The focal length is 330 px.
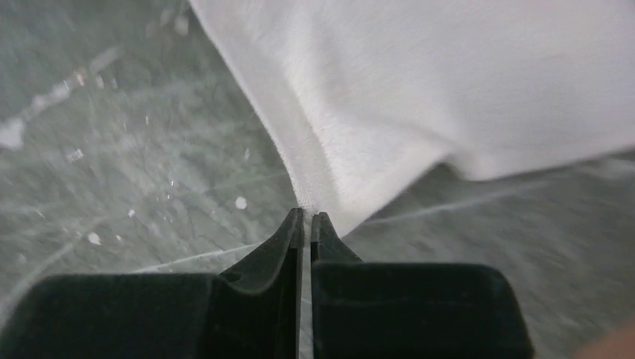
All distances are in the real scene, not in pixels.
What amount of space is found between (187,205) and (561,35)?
24.9cm

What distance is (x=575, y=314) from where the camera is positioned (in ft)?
0.688

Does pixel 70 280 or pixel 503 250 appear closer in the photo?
pixel 70 280

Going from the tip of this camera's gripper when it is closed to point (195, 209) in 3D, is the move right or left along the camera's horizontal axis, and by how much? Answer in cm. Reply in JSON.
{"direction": "left", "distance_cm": 7.4}

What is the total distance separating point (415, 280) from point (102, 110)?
0.729 feet

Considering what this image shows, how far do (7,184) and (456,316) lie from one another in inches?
10.46

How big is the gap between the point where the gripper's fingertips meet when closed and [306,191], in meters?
0.044

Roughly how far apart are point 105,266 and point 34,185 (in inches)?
2.58

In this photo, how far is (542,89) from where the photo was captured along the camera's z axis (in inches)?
7.67

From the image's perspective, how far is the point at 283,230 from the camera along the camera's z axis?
11.2 cm

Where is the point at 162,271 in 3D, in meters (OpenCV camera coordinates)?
(-0.101, 0.059, 0.203)

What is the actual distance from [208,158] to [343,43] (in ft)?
0.348

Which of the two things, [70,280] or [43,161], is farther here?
[43,161]

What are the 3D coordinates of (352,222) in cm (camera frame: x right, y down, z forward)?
(1.7, 2.7, 19.6)

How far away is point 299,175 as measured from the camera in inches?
7.54

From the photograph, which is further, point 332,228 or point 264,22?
point 264,22

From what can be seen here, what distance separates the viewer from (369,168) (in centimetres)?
19.2

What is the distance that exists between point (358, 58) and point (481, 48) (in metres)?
0.074

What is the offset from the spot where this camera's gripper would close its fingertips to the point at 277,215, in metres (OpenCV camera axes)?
(-0.023, 0.005, 0.053)

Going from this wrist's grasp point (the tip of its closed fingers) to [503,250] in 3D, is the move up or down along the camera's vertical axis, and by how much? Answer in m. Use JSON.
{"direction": "down", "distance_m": 0.028}

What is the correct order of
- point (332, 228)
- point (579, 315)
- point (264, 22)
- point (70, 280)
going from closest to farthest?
1. point (70, 280)
2. point (332, 228)
3. point (264, 22)
4. point (579, 315)

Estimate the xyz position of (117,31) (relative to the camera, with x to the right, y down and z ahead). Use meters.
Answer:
(-0.123, -0.088, 0.192)

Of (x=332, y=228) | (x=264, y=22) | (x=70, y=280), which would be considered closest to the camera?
(x=70, y=280)

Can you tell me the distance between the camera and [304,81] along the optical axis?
0.191m

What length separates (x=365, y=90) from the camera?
0.193 meters

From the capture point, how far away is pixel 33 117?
0.639 ft

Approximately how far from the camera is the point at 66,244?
0.201 m
